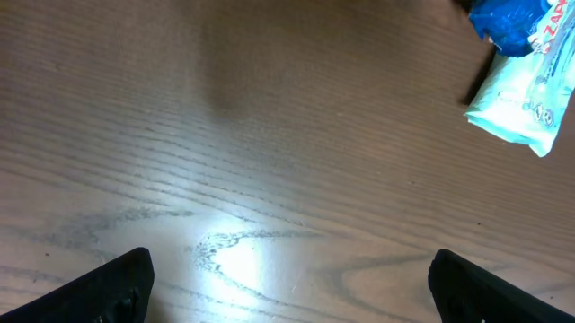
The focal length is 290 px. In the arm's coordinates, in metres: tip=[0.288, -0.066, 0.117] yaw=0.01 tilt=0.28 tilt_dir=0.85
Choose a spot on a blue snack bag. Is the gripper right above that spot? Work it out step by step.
Blue snack bag: pixel (517, 107)
Going straight down, the gripper lands at: (255, 165)
Error right in the image ≈ 0.186 m
Error up in the image ≈ 0.046 m
Image right, in the arm's axes = (cos(yaw), sin(yaw)) = (cos(0.01), sin(0.01)) = (1.000, 0.010)
Image up, in the arm's axes = (-sin(yaw), cos(yaw)) = (-0.010, 1.000)
Move = error right × image right + error up × image up = 0.186 × (1.000, 0.010) + 0.046 × (-0.010, 1.000) = (0.186, 0.048) m
New position = tip + move = (0.288, -0.066) + (0.186, 0.048) = (0.474, -0.018) m
Length of the move = √(0.186² + 0.048²) = 0.192 m
Lined up (within 0.02 m)? 0.192 ≥ 0.02, so no
